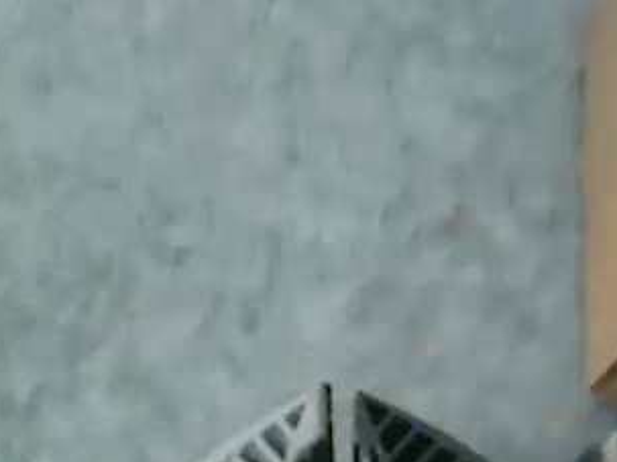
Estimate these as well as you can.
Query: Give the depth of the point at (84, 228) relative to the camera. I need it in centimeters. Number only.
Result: 19.6
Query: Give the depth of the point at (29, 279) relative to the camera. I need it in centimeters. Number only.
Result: 18.8
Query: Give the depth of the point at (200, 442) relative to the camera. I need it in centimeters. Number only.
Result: 18.0
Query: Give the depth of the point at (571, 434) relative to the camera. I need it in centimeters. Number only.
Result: 19.6
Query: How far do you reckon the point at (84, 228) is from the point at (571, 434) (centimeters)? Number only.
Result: 11.2
